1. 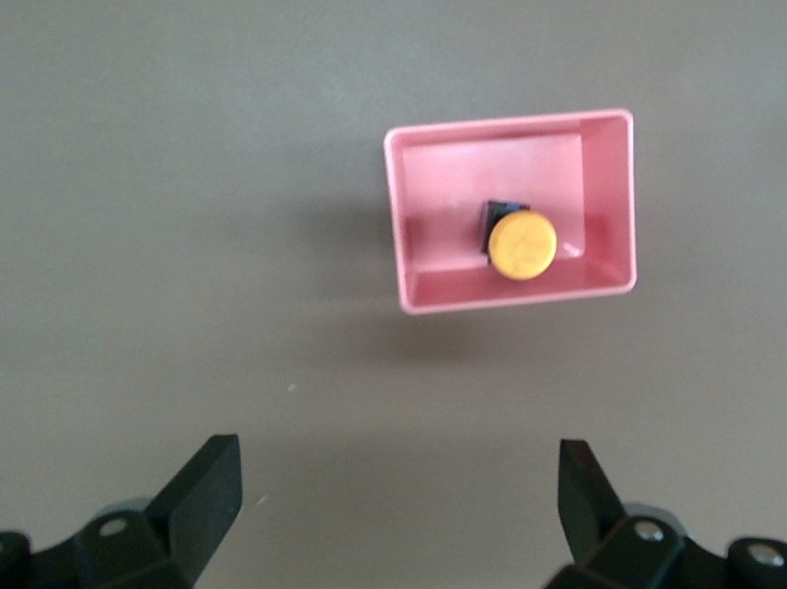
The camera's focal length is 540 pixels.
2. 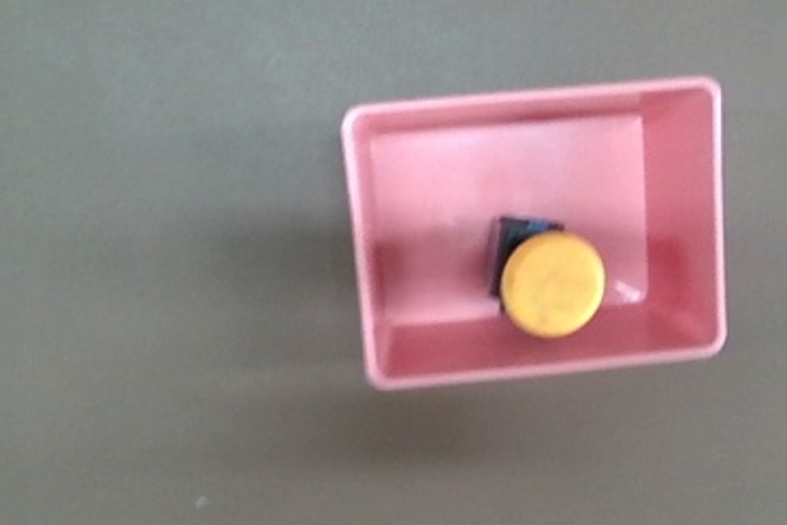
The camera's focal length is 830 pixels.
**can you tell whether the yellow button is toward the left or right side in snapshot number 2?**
right

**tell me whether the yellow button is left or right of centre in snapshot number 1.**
right

